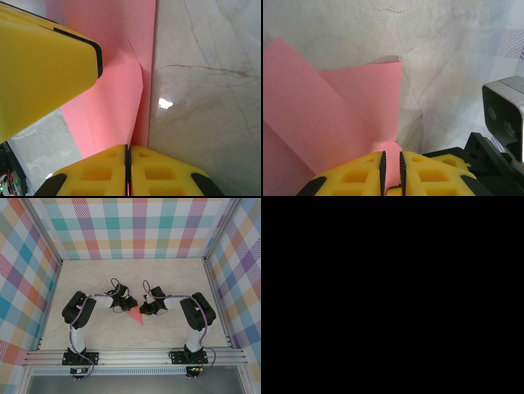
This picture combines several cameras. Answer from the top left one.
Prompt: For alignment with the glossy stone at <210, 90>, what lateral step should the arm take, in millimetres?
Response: Estimate: 26 mm to the right.

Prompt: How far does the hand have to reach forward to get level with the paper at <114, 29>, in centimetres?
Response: 1.8 cm ahead.

